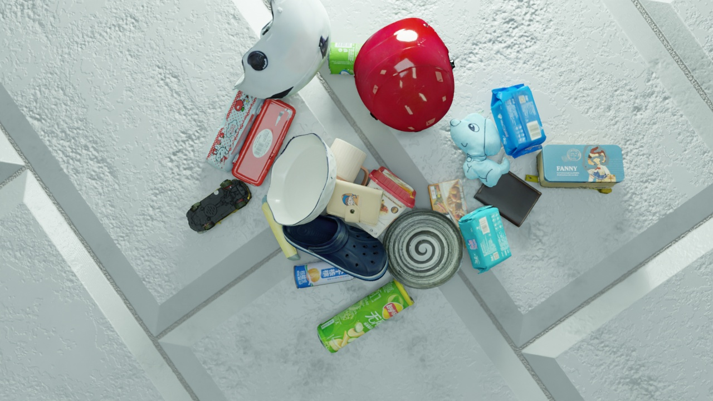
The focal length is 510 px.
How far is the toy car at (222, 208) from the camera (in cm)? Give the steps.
Opposite edges: (188, 224), (247, 185)
Real span parallel to the image plane: about 16.0 cm
Span in pixels = sqrt((247 - 188)^2 + (224 - 185)^2) = 71 px
Depth = focal length * real span / span in pixels = 510 * 16.0 / 71 = 114.9 cm
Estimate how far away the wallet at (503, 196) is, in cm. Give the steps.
Opposite edges: (482, 184), (528, 215)
Real span parallel to the image plane: about 12.3 cm
Span in pixels = sqrt((528 - 482)^2 + (215 - 184)^2) = 55 px
Depth = focal length * real span / span in pixels = 510 * 12.3 / 55 = 114.1 cm
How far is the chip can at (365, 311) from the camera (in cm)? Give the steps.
Opposite edges: (321, 342), (405, 290)
Real span parallel to the image plane: about 22.0 cm
Span in pixels = sqrt((405 - 321)^2 + (342 - 290)^2) = 99 px
Depth = focal length * real span / span in pixels = 510 * 22.0 / 99 = 113.3 cm
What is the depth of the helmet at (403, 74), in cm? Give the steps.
Opposite edges: (405, 18), (405, 131)
Real span parallel to the image plane: about 23.1 cm
Span in pixels = 131 - 18 = 113 px
Depth = focal length * real span / span in pixels = 510 * 23.1 / 113 = 104.3 cm
